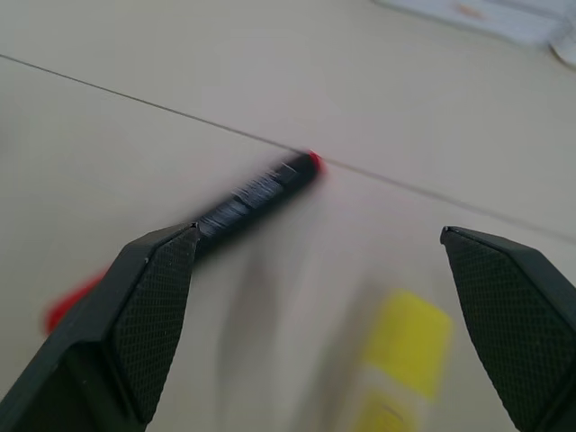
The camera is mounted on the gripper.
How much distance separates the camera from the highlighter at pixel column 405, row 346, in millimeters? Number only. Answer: 127
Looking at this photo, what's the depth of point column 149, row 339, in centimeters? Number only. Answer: 6.7
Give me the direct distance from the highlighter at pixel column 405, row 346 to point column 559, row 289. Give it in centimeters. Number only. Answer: 7.2
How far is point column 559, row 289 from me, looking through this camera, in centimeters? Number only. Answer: 6.4
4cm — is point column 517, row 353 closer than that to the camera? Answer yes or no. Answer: no
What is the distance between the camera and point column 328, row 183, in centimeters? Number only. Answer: 18.2
